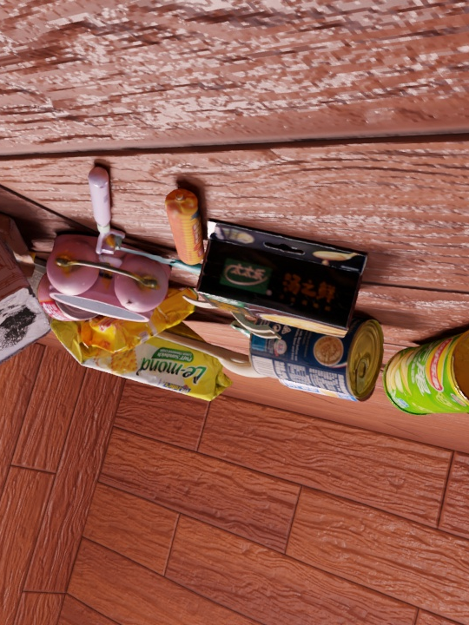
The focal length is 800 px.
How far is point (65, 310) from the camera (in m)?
0.875
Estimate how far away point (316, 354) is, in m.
0.742
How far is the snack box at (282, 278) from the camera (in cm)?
60.0
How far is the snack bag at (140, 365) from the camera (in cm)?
105.9
